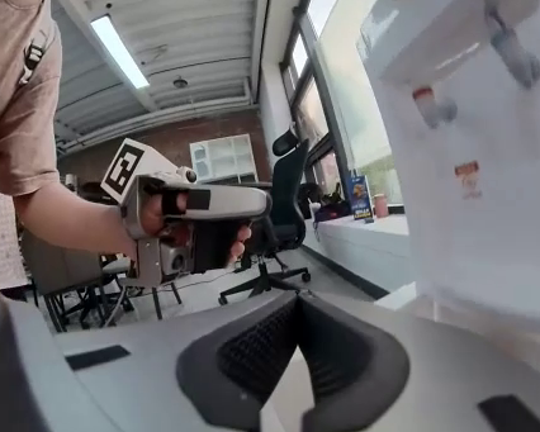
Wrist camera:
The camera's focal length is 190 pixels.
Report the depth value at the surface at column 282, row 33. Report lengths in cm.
171.3 centimeters.
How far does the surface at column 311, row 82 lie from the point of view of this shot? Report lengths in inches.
69.4 inches.
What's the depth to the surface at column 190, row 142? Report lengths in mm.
3227 millimeters.
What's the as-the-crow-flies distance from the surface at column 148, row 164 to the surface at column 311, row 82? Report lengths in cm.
217.5 centimeters.
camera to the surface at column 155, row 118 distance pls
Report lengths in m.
2.907 meters.
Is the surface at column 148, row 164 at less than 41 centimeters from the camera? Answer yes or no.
Yes.
